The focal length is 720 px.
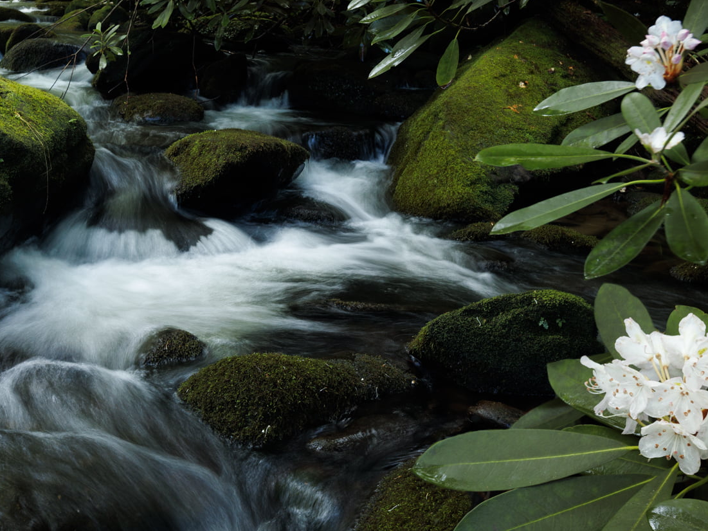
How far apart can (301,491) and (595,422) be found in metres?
1.32

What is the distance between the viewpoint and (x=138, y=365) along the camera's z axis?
3244 mm

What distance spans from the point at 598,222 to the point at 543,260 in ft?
2.05

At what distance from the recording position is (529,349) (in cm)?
304

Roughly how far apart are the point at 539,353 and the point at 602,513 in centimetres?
187

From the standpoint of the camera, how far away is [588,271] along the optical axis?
1153 mm

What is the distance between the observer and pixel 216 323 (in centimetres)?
368

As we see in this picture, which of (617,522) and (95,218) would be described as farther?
(95,218)

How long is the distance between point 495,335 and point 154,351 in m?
1.52

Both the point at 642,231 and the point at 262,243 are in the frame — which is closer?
the point at 642,231

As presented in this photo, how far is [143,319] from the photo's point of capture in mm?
3669

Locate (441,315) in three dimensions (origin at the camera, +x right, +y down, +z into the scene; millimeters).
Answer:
(387, 219, 3333)

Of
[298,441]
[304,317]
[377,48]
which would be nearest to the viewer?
[298,441]

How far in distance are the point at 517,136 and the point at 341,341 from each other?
2206 millimetres

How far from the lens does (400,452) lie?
275cm

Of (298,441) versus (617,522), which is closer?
(617,522)

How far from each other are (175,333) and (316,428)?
93 cm

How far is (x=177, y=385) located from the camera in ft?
10.2

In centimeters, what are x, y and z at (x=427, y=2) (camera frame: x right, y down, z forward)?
(18, -67, 179)

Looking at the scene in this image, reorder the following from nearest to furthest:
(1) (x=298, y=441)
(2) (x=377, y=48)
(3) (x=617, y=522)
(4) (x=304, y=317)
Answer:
1. (3) (x=617, y=522)
2. (1) (x=298, y=441)
3. (4) (x=304, y=317)
4. (2) (x=377, y=48)

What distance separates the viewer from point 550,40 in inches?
226

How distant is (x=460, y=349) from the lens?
10.2ft

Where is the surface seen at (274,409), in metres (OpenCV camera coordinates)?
(-0.31, 0.55, 2.79)
